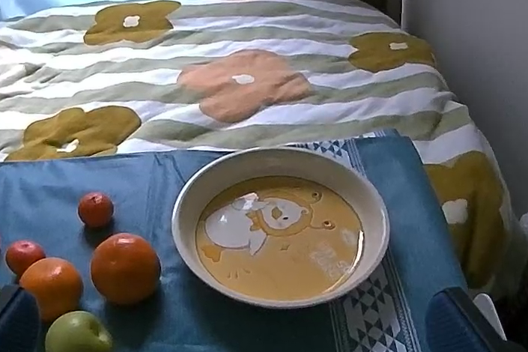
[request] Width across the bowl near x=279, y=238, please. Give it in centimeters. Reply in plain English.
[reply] The breadth of the bowl near x=279, y=238 is about 19.8cm.
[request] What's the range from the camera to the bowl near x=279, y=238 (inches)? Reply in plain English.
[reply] From the lens, the bowl near x=279, y=238 is about 17.0in away.
